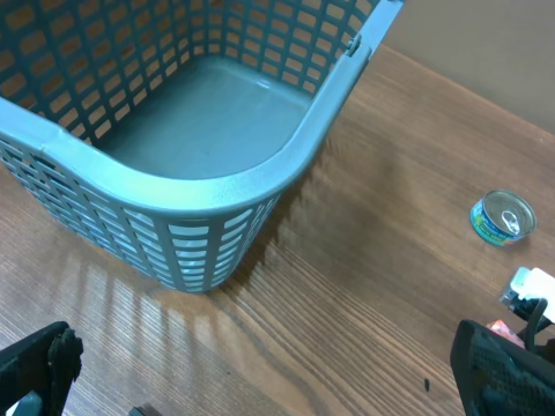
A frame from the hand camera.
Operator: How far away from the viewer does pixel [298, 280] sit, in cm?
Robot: about 45.1 cm
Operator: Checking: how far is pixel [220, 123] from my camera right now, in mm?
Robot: about 530 mm
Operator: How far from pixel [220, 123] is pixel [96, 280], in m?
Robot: about 0.263 m
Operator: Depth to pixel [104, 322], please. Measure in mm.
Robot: about 391 mm
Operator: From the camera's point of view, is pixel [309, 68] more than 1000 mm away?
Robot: no
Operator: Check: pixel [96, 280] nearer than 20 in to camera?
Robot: yes
